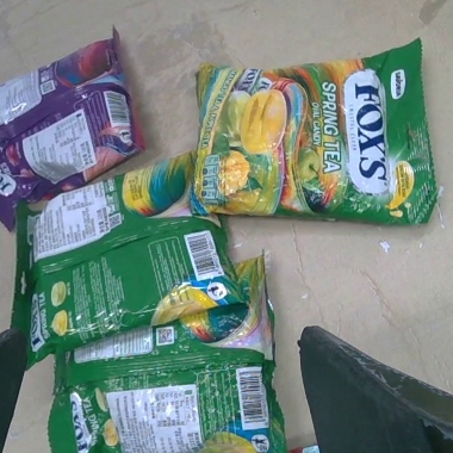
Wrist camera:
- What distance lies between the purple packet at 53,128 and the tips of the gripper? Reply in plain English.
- Distance from the fingertips to the purple packet at 53,128: 27.6 centimeters.
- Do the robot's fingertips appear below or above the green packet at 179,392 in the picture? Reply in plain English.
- In the picture, the robot's fingertips are above the green packet at 179,392.
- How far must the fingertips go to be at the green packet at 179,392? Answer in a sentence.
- The separation between the fingertips and the green packet at 179,392 measures 15.0 centimeters.
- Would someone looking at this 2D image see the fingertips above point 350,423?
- Yes.
